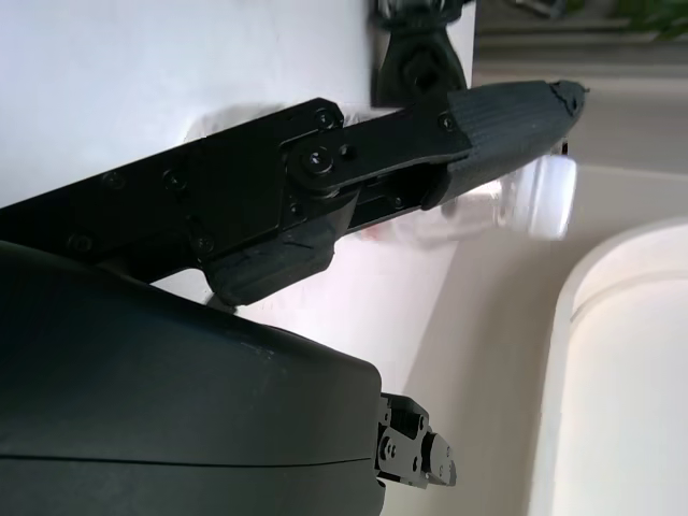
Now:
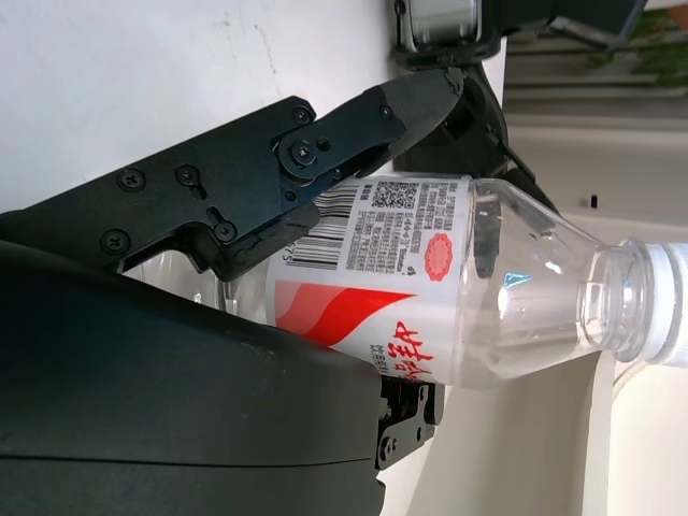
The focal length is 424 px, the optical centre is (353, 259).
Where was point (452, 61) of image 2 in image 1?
[419, 26]
